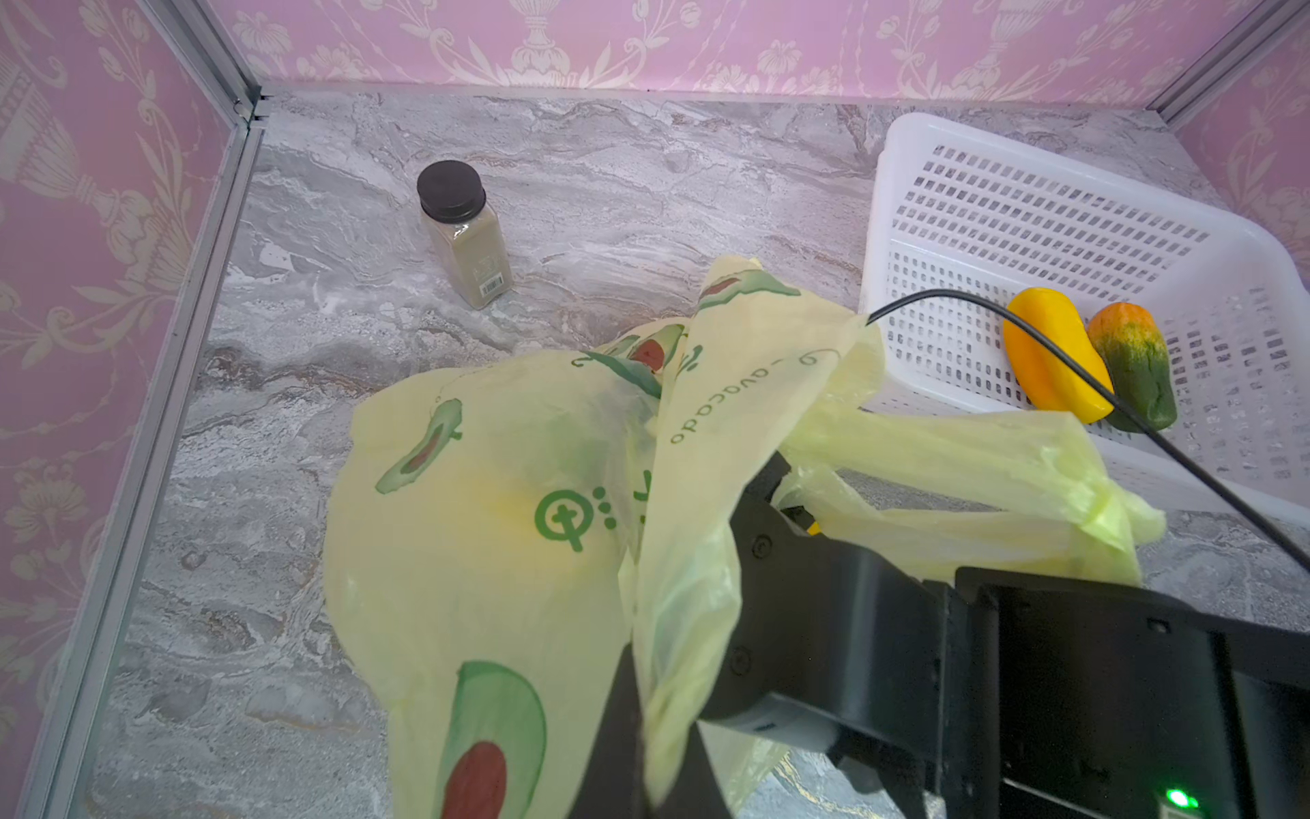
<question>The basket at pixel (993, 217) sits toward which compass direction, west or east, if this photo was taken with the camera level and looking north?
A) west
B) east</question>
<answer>B)</answer>
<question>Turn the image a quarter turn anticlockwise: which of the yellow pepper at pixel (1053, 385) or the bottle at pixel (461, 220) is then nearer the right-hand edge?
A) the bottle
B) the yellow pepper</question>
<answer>B)</answer>
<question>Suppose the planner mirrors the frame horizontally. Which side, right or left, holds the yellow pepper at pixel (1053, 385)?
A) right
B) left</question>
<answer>B)</answer>
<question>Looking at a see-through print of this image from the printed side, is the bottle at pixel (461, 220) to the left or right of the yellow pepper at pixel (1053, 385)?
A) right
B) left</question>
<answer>B)</answer>
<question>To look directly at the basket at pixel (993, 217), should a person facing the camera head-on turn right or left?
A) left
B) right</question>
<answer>A)</answer>
